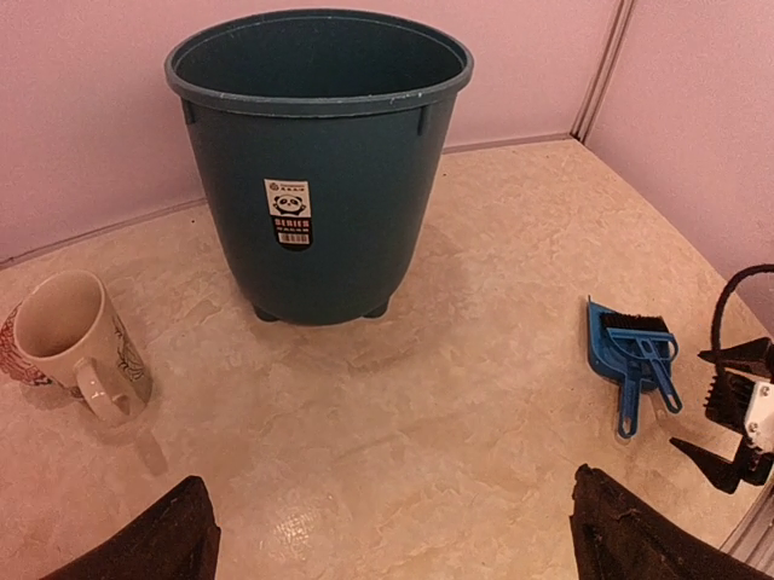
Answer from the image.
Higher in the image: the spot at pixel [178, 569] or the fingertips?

In the image, the fingertips appear higher than the spot at pixel [178, 569].

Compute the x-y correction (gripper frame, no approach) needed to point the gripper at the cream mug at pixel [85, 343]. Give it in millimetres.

You'd move 225 mm to the left and 63 mm down.

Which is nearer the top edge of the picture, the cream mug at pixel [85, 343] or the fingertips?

The cream mug at pixel [85, 343] is nearer the top of the picture than the fingertips.

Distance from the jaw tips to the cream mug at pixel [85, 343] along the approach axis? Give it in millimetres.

That'd be 156 mm.

